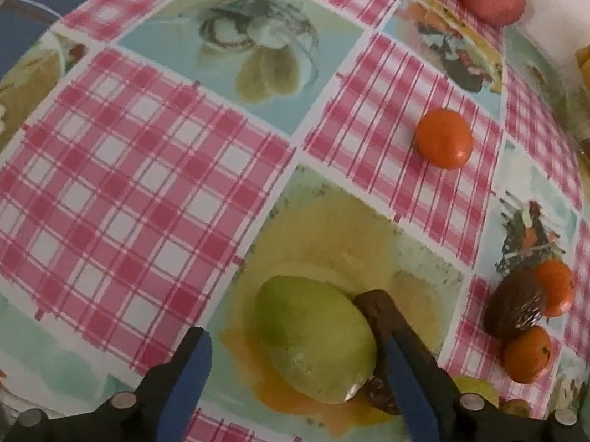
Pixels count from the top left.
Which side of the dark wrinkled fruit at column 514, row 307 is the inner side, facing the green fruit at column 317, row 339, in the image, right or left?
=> Left.
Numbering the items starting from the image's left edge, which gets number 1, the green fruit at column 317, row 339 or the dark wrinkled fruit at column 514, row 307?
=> The green fruit.
